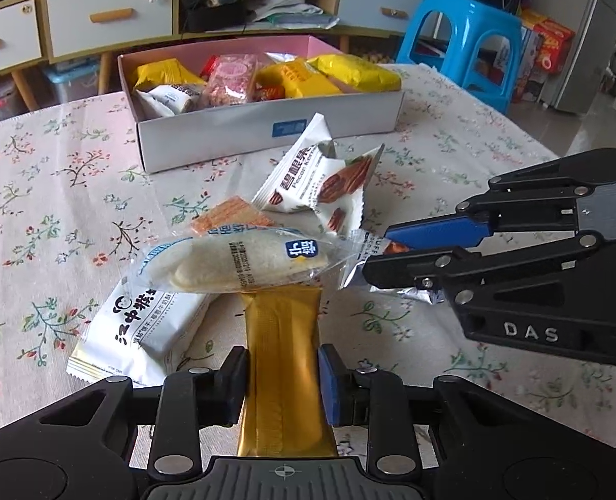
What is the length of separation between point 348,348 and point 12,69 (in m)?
1.161

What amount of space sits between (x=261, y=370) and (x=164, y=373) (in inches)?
2.11

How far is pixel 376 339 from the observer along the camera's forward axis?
20.5cm

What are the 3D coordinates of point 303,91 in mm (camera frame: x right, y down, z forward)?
(-3, -145, 327)

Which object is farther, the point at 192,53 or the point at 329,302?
the point at 192,53

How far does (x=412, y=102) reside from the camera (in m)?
0.458

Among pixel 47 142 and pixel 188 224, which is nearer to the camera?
pixel 188 224

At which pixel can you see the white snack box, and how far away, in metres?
(270, 135), 0.309 metres

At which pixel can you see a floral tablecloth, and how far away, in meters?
(6, 227), 0.220 meters

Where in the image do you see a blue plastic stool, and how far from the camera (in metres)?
(462,39), 0.975 metres

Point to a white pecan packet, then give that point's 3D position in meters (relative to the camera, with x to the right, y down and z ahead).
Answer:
(321, 180), at (0.008, -0.041, 0.225)

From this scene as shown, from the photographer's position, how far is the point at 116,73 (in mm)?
995

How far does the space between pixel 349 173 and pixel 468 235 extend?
0.084 meters

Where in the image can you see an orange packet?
[231, 213]

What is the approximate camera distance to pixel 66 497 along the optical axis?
0.135 feet

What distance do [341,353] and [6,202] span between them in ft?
0.934

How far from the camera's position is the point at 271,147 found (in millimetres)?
319

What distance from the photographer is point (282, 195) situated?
0.245 m

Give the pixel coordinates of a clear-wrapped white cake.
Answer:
(230, 260)

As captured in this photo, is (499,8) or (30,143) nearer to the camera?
(30,143)

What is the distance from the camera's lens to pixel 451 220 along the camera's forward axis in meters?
0.182

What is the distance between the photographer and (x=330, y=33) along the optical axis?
3.826 ft

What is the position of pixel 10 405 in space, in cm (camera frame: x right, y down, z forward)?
(-15.4, 8.0, 13.9)
